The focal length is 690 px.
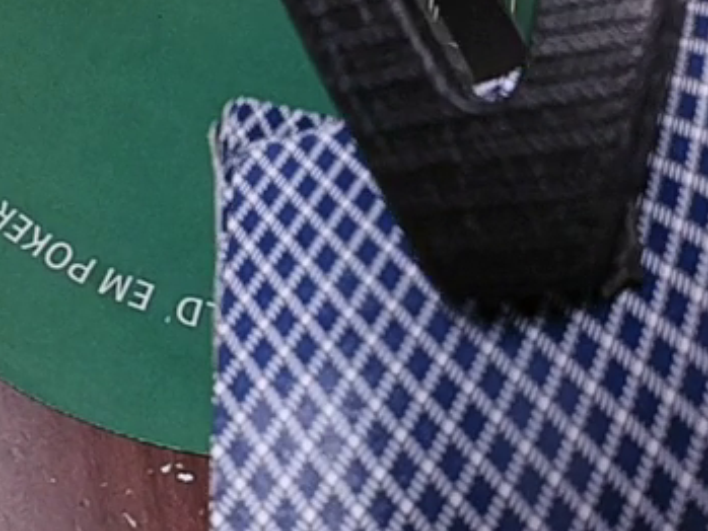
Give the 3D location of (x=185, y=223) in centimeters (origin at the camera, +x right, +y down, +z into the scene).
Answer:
(-6.3, -1.5, 25.3)

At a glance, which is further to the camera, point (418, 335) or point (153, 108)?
point (153, 108)

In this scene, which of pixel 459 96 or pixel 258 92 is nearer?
pixel 459 96

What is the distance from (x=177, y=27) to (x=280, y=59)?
0.163 feet

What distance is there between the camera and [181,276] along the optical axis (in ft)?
0.802

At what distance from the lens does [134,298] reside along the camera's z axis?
23.6 cm

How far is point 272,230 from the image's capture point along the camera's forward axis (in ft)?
0.234

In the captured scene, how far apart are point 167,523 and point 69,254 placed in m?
0.100

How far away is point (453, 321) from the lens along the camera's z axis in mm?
61

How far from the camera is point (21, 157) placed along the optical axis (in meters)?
0.246

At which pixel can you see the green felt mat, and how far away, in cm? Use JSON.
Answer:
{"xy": [27, 61], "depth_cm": 26.4}

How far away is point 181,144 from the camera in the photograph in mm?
266

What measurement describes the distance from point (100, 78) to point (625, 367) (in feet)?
0.873

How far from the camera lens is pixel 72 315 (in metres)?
0.228

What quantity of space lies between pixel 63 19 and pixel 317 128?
0.259m

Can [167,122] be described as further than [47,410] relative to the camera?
Yes

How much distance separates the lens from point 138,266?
0.792 feet

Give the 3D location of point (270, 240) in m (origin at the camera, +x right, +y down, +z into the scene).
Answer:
(-0.009, -0.003, 0.071)
